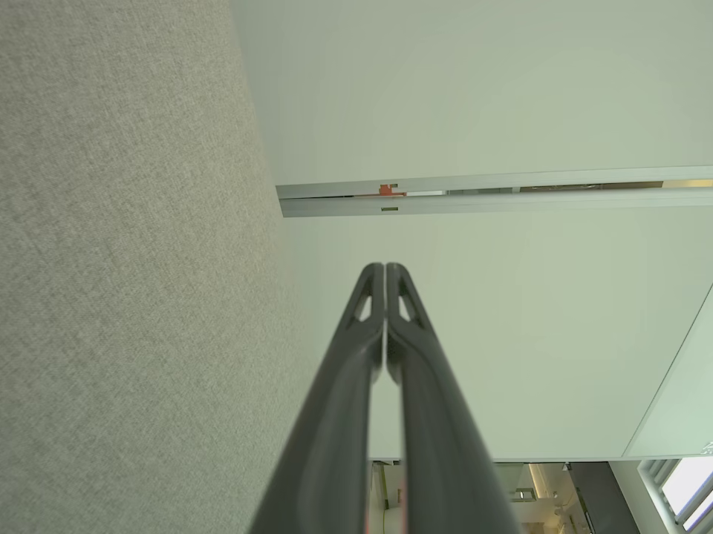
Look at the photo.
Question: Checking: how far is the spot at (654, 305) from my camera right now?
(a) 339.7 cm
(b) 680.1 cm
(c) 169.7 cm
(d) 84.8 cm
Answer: (d) 84.8 cm

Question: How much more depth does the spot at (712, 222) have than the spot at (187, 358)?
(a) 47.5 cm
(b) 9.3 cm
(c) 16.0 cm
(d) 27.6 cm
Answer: (a) 47.5 cm

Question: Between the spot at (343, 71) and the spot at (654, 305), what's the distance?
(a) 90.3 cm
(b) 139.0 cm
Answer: (a) 90.3 cm

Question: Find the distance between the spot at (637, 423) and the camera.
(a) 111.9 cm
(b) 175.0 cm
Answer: (a) 111.9 cm

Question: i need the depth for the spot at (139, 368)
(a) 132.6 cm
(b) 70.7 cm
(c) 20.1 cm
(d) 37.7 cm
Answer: (c) 20.1 cm

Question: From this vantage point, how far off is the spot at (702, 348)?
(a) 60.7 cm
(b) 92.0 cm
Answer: (b) 92.0 cm

